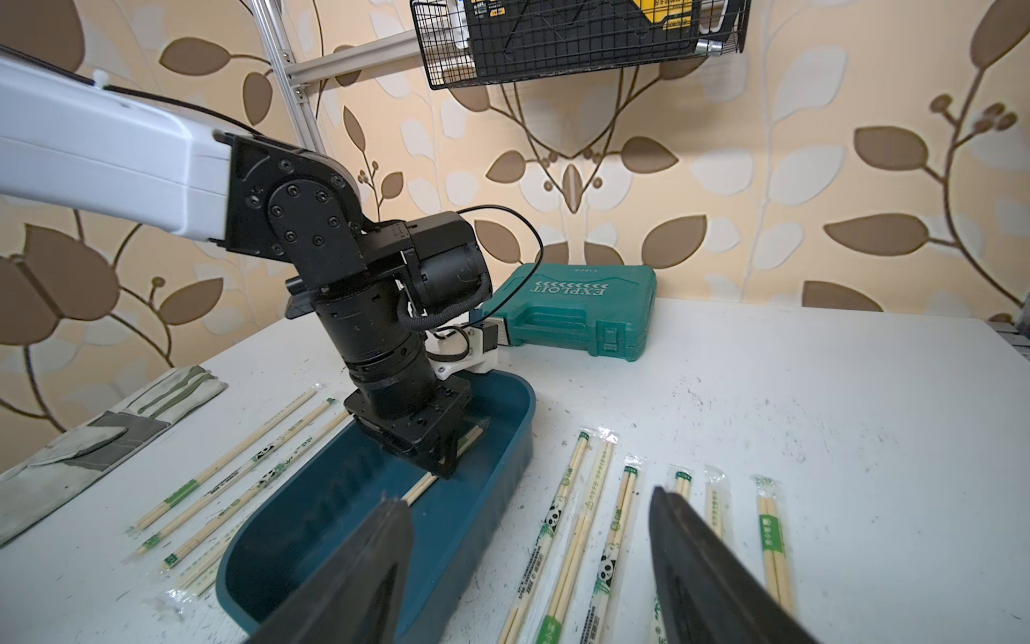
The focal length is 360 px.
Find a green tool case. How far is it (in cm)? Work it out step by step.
Position in the image: (581, 307)
Endpoints: (512, 297), (650, 315)
Size in the image = √((650 − 512)² + (315 − 297)²) = 139 px
Actual size ≈ 20.1 cm
Depth = focal length × actual size ÷ size in the image = 360 × 20.1 ÷ 139 = 52.1 cm
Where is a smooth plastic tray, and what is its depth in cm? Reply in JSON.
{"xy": [295, 531], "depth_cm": 30.4}
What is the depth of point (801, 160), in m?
0.478
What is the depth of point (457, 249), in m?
0.259
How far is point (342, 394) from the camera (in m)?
0.507
